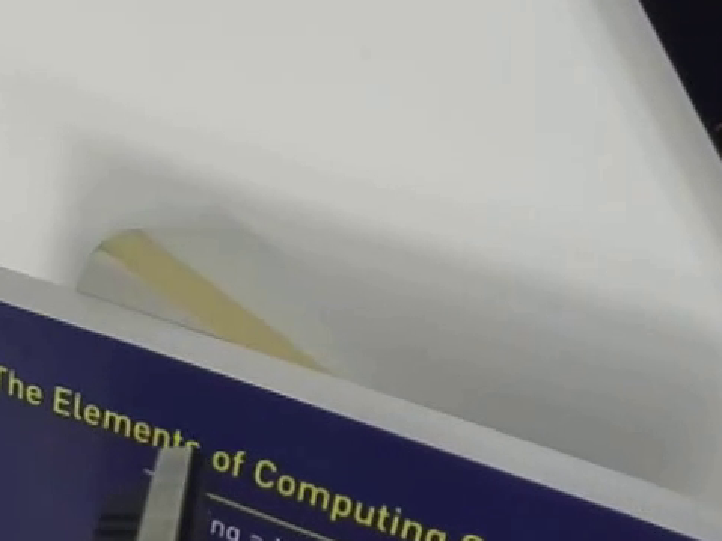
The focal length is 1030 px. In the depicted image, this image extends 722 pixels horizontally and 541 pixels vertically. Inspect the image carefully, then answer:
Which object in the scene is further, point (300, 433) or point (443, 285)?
point (443, 285)

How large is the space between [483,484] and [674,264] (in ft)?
0.22

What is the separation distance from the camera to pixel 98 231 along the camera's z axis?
0.30 m

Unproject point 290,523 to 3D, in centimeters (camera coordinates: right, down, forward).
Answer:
(-1.8, 6.3, 25.3)

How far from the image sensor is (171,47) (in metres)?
0.28

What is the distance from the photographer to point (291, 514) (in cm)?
25.2

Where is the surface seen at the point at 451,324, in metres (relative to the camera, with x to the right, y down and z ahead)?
(0.023, 0.014, 0.267)

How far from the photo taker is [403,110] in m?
0.26

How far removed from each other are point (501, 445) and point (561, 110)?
79 millimetres

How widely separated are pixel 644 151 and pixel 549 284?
1.49 inches

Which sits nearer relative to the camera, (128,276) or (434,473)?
(434,473)

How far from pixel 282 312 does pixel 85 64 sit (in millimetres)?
88

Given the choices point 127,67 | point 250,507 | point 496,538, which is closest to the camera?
point 496,538

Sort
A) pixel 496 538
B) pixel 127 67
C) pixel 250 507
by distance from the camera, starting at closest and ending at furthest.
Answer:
1. pixel 496 538
2. pixel 250 507
3. pixel 127 67

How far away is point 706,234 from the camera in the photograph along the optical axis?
24.2 centimetres

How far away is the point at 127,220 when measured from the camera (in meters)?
0.29

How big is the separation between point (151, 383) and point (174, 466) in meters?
0.11

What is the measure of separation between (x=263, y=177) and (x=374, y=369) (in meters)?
0.06

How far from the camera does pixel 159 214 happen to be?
289 mm

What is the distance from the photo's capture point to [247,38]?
0.27 metres

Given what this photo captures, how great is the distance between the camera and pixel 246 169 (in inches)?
10.88

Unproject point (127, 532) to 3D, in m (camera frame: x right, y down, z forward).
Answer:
(-0.030, 0.033, 0.127)
